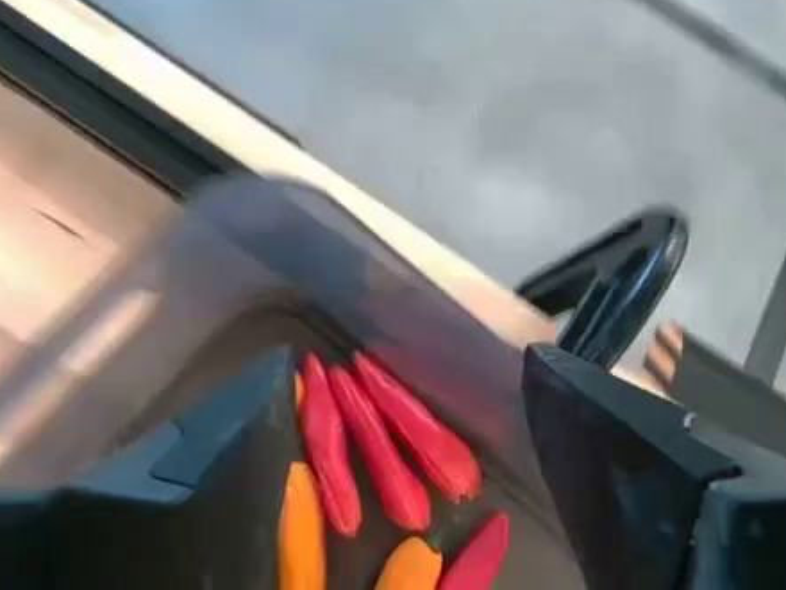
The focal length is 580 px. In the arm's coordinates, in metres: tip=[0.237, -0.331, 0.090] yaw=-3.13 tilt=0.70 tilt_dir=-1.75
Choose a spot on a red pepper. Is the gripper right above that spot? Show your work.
Red pepper: pixel (401, 490)
Where the gripper would land: (358, 408)
Offset right in the picture ≈ 0.015 m
Offset up in the picture ≈ -0.025 m
Picture right, in the arm's axes = (cos(yaw), sin(yaw)) = (cos(-3.13), sin(-3.13)) = (-1.000, -0.012)
Picture up, in the arm's axes = (-sin(yaw), cos(yaw)) = (0.012, -1.000)
Move = offset right · picture right + offset up · picture up = 0.015 · (-1.000, -0.012) + (-0.025) · (0.012, -1.000) = (-0.015, 0.025) m
New position = tip + move = (0.237, -0.331) + (-0.015, 0.025) = (0.222, -0.306) m
Distance to move = √((-0.015)² + 0.025²) = 0.029 m
Lined up (within 0.02 m)? 0.029 ≥ 0.02, so no
